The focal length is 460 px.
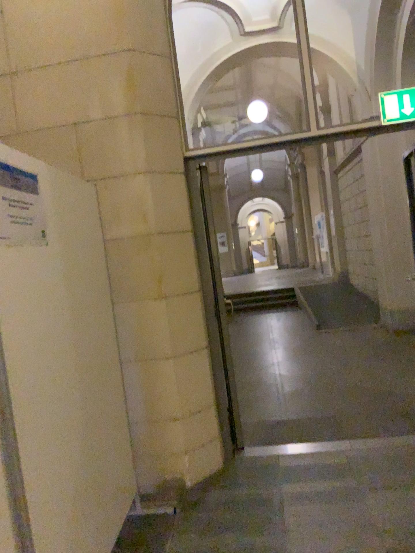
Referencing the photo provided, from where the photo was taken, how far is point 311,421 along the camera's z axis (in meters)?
3.78

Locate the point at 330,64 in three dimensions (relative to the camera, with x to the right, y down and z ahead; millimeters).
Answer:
(842, -1395, 3131)

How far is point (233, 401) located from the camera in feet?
13.8

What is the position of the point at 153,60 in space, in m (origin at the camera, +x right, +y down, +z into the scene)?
(-0.34, -1.36, 3.00)

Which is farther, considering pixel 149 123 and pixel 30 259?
pixel 149 123

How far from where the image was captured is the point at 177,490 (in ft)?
9.33

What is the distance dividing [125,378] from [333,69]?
8.12ft

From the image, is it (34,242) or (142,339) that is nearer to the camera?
(34,242)

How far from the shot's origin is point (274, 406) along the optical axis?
4.22m

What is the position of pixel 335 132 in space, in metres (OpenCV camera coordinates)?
(0.87, -0.94, 3.13)

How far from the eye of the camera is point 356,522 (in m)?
2.36

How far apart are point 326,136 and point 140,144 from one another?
1.24 m

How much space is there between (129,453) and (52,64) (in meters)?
2.48

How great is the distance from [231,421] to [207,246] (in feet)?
4.42

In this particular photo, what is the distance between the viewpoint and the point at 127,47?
9.68 ft

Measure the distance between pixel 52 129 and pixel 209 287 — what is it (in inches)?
59.1

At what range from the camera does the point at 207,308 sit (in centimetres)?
329

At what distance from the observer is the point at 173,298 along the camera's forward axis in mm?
3027

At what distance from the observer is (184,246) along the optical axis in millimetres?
3109

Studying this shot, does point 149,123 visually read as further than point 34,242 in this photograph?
Yes

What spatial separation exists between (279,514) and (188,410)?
83 cm

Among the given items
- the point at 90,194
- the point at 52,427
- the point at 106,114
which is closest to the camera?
the point at 52,427

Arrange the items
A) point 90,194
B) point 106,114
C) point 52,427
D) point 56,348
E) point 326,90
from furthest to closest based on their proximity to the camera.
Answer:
point 326,90
point 106,114
point 90,194
point 56,348
point 52,427
